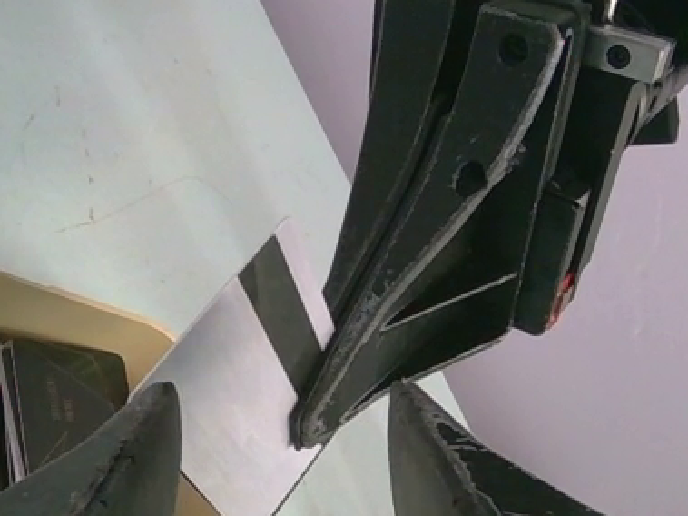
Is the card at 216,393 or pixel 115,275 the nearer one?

The card at 216,393 is nearer.

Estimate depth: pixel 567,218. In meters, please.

Maybe 0.222 m.

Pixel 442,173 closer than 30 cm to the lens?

Yes.

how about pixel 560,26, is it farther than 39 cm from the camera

No.

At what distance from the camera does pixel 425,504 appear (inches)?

It's roughly 4.1 in from the lens.

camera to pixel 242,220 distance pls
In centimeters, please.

It's roughly 48.1 cm from the lens.

